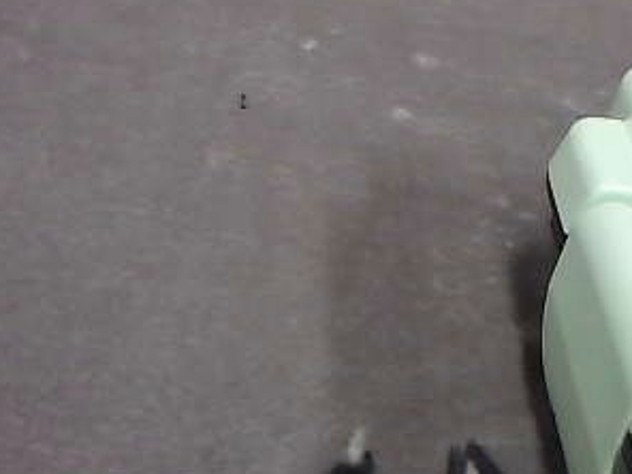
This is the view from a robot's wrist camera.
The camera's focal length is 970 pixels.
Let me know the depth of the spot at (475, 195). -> ~415mm
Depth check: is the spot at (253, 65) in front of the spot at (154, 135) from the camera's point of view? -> no
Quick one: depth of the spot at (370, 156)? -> ~433mm
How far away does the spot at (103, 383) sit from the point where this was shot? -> ~296mm
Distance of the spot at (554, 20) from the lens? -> ~615mm
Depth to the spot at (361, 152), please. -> ~434mm
